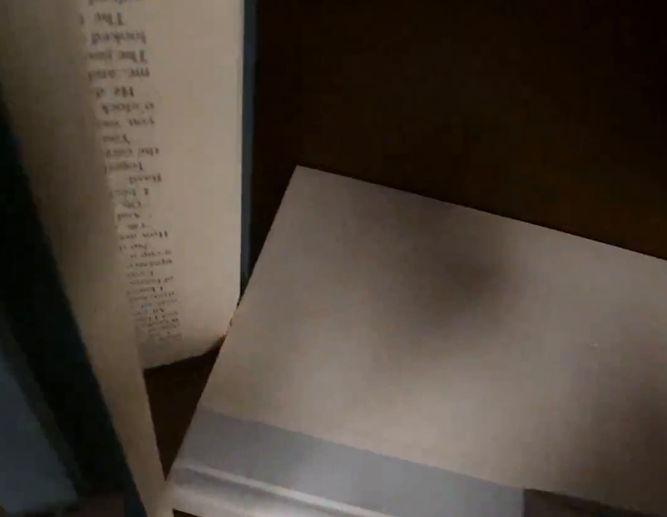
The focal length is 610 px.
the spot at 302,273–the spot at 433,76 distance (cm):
11.0
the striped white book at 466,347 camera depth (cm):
26.5
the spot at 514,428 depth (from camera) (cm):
23.9
